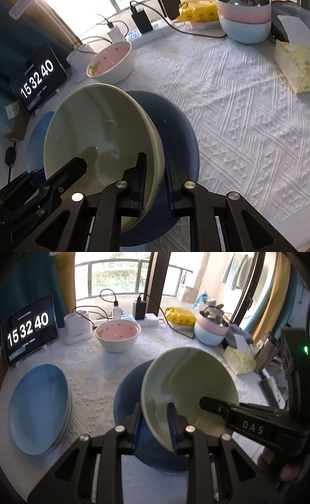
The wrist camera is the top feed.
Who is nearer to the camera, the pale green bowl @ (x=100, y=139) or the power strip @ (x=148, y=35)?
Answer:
the pale green bowl
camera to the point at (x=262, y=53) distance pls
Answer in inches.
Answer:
8.1 inches
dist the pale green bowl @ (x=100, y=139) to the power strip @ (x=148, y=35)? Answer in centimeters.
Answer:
32.3 centimeters
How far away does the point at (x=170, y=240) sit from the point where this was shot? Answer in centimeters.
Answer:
14.6 centimeters
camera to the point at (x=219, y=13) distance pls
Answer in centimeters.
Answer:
19.9 centimeters
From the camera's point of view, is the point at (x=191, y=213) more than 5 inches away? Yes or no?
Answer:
no
